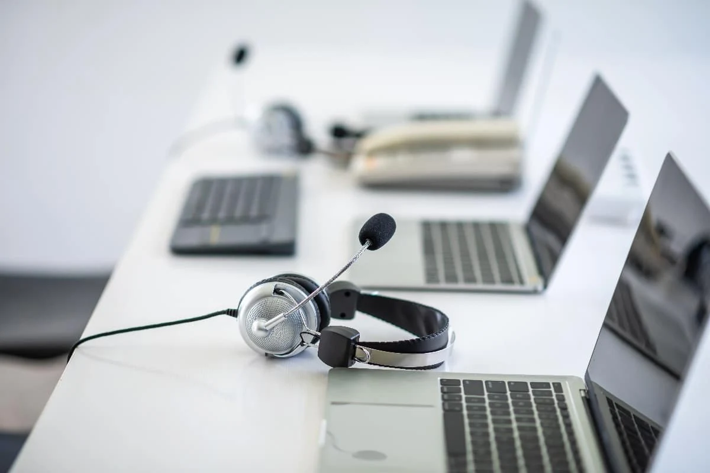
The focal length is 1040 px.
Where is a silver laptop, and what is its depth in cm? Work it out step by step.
Location: (506, 239)
Edge pixels: (363, 287), (628, 116)
Size in the image = √((628 − 363)² + (287 − 116)²) = 315 px
Actual size ≈ 33.8 cm
Depth = focal length × actual size ÷ size in the image = 1040 × 33.8 ÷ 315 = 111.6 cm
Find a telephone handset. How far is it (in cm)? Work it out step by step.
Location: (441, 155)
Edge pixels: (352, 160), (521, 152)
Size in the image = √((521 − 352)² + (160 − 152)²) = 169 px
Actual size ≈ 21.3 cm
Depth = focal length × actual size ÷ size in the image = 1040 × 21.3 ÷ 169 = 131.1 cm
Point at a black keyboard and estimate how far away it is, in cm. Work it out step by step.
Location: (238, 216)
Edge pixels: (176, 228), (297, 206)
Size in the image = √((297 − 176)² + (228 − 206)²) = 123 px
Actual size ≈ 14.1 cm
Depth = focal length × actual size ÷ size in the image = 1040 × 14.1 ÷ 123 = 119.2 cm
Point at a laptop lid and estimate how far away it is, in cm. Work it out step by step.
Location: (575, 174)
Edge pixels: (544, 282), (610, 89)
Size in the image = √((610 − 544)² + (282 − 89)²) = 204 px
Actual size ≈ 21.5 cm
Depth = focal length × actual size ÷ size in the image = 1040 × 21.5 ÷ 204 = 109.6 cm
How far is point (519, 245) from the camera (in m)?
1.17
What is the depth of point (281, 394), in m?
0.94
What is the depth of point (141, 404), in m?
0.93
